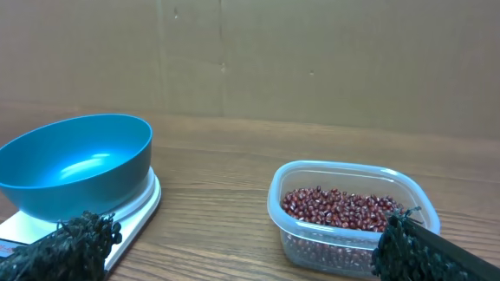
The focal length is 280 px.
Ignoring sideways offset, the white scale at (22,229) is ahead of the fingertips along the tool axis by 16.2cm.
Along the tool axis, the teal bowl at (69,169) sits beyond the tool tip by 24.6cm.
The gripper is lined up with the white scale at (22,229) once it moves 25.4cm to the left and 16.4cm down.
